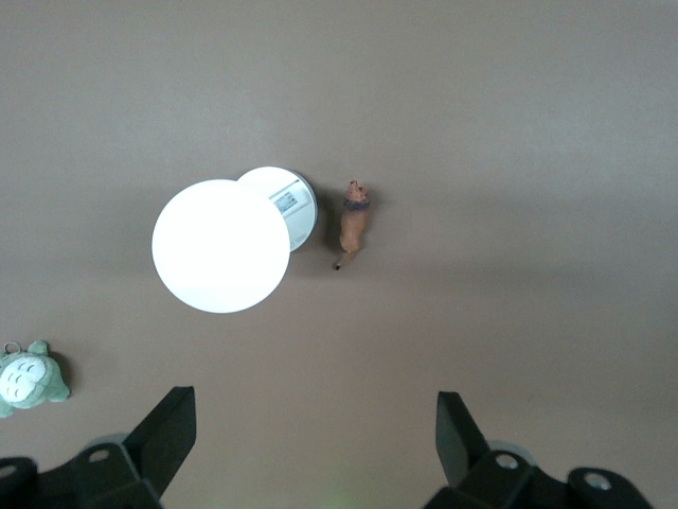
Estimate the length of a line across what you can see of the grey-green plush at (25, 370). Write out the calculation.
Real size ≈ 8.5 cm
Opposite edges: (20, 350), (36, 405)
Apparent size = √((36 − 20)² + (405 − 350)²) = 57 px
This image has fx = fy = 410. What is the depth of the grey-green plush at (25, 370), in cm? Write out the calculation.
Depth = focal length × real size ÷ apparent size = 410 × 8.5 ÷ 57 = 61.1 cm
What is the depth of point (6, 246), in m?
0.591
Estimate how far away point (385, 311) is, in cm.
60.5
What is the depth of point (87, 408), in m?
0.651
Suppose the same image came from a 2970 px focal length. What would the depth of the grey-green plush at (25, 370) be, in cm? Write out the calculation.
Depth = focal length × real size ÷ apparent size = 2970 × 8.5 ÷ 57 = 442.9 cm
